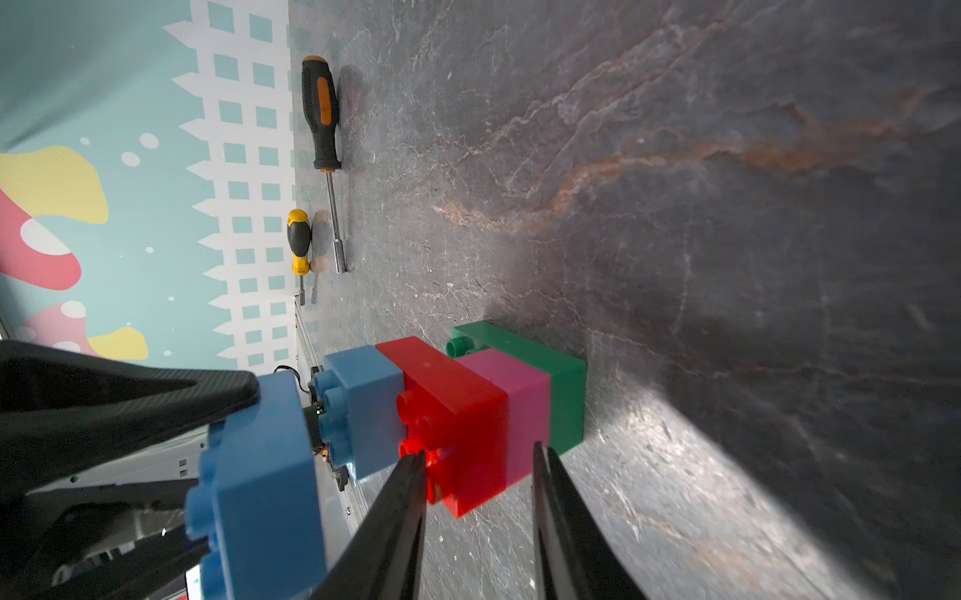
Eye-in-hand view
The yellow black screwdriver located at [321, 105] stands 1 inch high.
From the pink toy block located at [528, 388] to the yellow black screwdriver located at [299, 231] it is 19 inches.
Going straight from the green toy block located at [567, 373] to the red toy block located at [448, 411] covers 2 inches.
